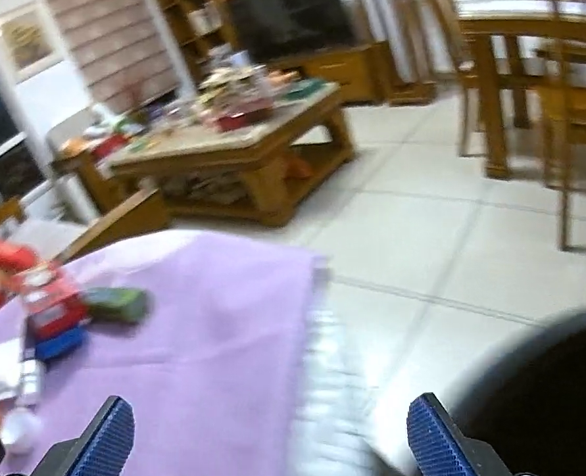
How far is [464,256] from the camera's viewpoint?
1346 millimetres

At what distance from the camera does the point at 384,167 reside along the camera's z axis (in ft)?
6.843

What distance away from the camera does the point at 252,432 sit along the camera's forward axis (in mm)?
188

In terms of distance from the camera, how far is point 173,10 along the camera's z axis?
374.5 cm

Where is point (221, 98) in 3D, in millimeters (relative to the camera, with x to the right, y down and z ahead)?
(-376, -781, 2139)

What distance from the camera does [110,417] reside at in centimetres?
9.2

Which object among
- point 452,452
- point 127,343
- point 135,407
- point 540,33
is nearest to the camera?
point 452,452

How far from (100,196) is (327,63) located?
2027 mm

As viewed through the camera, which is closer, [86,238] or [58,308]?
[58,308]

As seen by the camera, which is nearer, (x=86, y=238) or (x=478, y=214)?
(x=86, y=238)

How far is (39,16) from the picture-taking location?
110.21 inches

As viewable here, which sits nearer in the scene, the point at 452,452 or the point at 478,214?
the point at 452,452

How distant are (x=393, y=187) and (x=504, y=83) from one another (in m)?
0.741

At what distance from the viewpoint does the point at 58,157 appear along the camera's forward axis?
3.013m

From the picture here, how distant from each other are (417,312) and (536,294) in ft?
1.291

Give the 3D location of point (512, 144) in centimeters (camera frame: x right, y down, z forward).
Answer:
(118.3, -54.6, 195.1)

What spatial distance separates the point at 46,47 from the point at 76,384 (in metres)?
3.837

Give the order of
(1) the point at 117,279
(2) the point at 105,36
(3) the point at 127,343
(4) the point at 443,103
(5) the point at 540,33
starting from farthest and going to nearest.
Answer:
(2) the point at 105,36 > (4) the point at 443,103 > (5) the point at 540,33 > (1) the point at 117,279 > (3) the point at 127,343

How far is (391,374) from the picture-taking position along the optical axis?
3.384 ft

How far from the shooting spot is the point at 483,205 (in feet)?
5.127

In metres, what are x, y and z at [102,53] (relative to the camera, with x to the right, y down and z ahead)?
(-1.779, -1.865, 3.362)

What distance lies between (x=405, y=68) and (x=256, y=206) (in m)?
2.011

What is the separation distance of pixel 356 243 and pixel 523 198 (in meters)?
0.759
